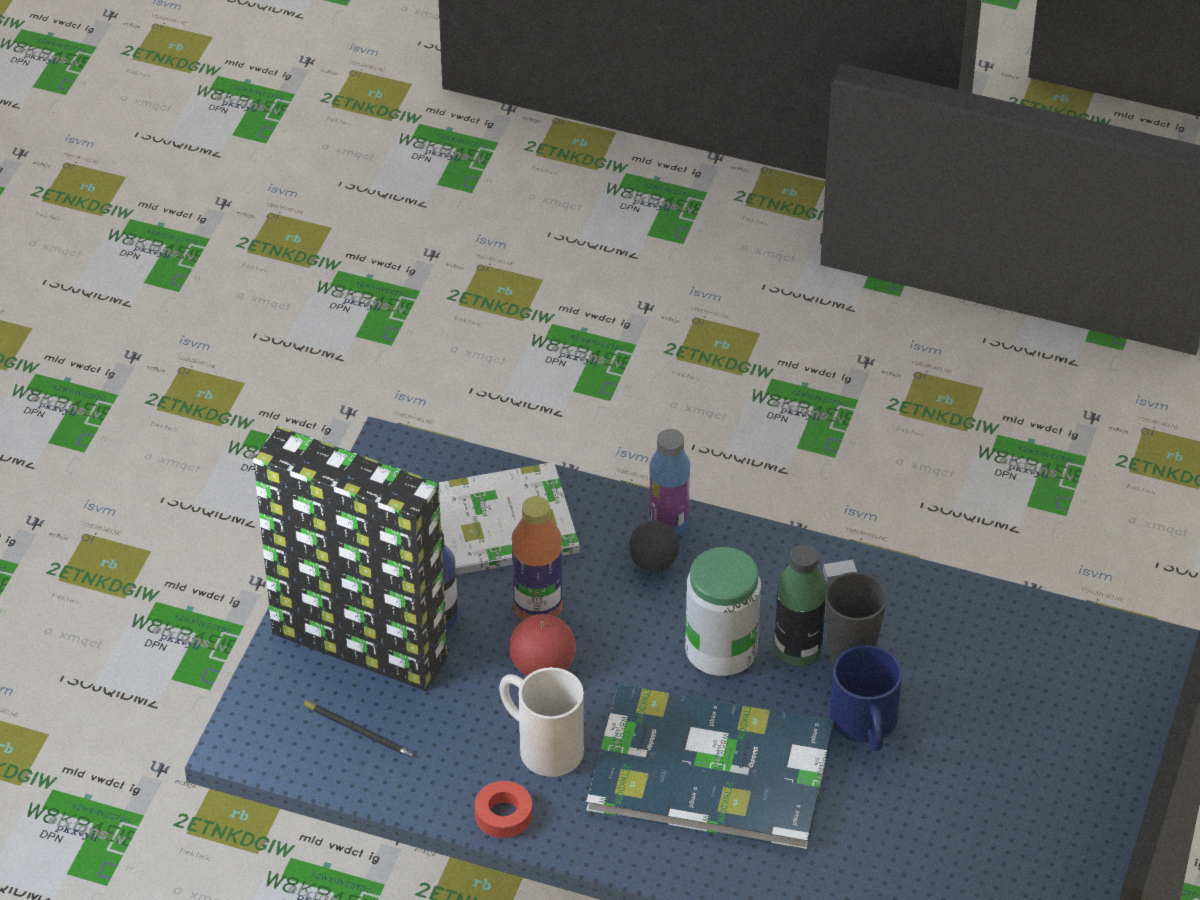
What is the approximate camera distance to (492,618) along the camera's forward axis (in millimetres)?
4059

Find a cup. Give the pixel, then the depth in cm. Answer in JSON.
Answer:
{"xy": [853, 612], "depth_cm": 399.6}

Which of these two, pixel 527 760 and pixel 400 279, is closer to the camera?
pixel 527 760

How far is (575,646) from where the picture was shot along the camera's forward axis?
3.984 meters

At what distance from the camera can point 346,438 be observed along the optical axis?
5107 mm

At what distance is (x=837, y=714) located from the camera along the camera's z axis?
3.934m

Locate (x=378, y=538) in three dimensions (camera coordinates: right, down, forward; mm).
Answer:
(-231, 92, 3829)

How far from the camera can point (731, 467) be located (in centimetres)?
507.1

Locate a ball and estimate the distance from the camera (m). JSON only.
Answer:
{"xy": [654, 546], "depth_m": 4.063}

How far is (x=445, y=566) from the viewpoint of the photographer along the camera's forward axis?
156.60 inches

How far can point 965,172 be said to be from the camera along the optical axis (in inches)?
200.78

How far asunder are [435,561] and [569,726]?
0.736 ft

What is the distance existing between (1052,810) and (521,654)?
0.592 metres

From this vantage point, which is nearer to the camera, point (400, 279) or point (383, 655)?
point (383, 655)

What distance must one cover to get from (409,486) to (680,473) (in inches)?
15.41

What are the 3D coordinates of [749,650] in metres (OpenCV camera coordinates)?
(0.162, 0.218, 3.985)

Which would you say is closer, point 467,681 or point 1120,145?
point 467,681

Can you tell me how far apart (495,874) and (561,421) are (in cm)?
77.5

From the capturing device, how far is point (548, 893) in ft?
15.074
